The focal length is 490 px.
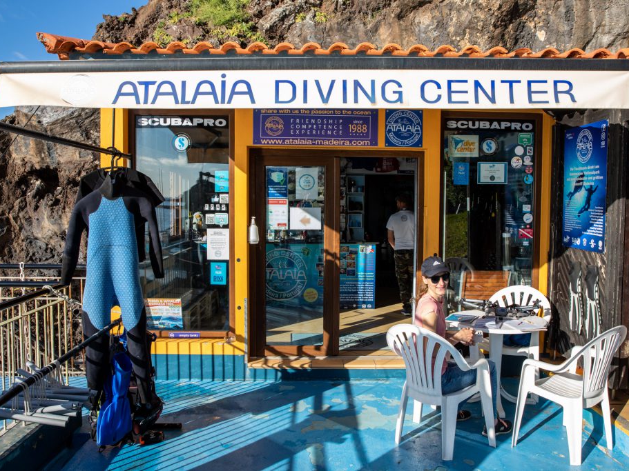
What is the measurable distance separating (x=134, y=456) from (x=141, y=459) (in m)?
0.09

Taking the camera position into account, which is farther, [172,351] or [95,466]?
[172,351]

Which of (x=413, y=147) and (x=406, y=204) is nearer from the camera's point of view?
(x=413, y=147)

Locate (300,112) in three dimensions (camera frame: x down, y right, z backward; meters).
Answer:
(-1.35, -0.15, -5.34)

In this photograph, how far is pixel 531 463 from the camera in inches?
147

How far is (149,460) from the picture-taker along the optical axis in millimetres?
3755

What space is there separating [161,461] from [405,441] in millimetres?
1953

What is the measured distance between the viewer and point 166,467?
3.65 meters

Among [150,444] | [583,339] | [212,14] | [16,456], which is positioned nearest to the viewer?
[16,456]

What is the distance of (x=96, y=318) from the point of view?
361 centimetres

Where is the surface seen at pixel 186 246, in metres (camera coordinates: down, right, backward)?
(0.12, -1.45, -5.47)

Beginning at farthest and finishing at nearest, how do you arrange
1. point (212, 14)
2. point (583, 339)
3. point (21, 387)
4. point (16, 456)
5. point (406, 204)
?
point (212, 14) → point (406, 204) → point (583, 339) → point (16, 456) → point (21, 387)

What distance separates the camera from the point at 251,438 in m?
4.11

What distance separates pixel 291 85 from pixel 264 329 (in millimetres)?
2933

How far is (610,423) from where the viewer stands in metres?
3.91

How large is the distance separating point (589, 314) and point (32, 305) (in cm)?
648

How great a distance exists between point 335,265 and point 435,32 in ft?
16.0

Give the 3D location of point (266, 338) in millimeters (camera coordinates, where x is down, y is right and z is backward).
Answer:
(1180, -556, -5600)

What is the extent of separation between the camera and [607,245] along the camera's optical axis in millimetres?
4477

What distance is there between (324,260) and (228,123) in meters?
1.86

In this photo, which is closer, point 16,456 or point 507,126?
point 16,456

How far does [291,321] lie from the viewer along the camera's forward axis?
5.67 m

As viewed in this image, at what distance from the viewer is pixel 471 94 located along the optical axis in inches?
148
